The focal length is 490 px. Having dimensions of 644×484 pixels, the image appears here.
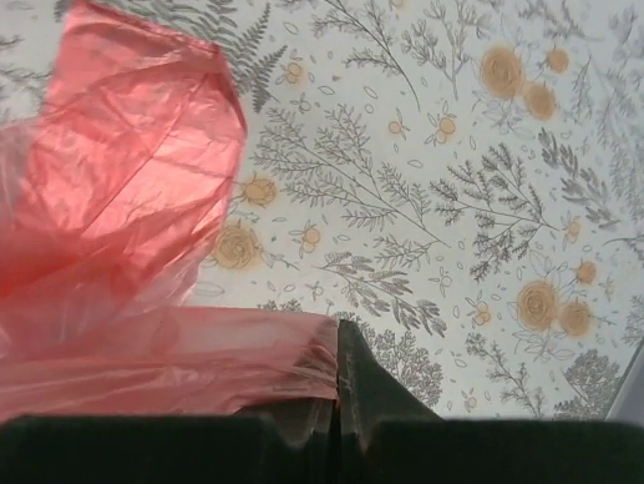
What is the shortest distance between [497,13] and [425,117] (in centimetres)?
10.6

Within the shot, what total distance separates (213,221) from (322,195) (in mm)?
73

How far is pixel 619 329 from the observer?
0.402 meters

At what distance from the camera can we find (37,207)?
279 millimetres

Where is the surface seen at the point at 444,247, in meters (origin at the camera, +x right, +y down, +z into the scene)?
(0.090, 0.004, 0.356)

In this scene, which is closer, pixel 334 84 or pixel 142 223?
pixel 142 223

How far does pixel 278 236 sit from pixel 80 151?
125 millimetres

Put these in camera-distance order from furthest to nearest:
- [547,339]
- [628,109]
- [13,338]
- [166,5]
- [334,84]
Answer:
1. [628,109]
2. [547,339]
3. [334,84]
4. [166,5]
5. [13,338]

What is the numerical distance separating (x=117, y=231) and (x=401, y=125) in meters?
0.200

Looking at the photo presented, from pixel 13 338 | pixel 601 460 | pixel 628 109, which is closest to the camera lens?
pixel 601 460

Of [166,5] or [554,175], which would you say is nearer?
[166,5]

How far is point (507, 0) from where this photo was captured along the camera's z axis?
1.240ft

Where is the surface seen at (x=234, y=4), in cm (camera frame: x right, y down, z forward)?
(-5.5, -15.0, 31.8)

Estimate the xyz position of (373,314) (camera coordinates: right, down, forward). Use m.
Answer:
(0.036, 0.051, 0.338)

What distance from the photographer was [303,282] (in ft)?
1.066

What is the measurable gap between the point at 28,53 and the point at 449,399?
34.8 centimetres

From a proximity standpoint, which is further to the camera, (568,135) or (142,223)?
(568,135)

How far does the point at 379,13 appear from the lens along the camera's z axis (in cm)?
34.7

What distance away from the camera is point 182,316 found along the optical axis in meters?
0.298

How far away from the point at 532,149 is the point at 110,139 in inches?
11.90

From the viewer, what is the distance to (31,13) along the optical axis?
28.6 centimetres

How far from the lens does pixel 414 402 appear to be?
8.6 centimetres

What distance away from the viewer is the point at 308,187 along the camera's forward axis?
12.90 inches
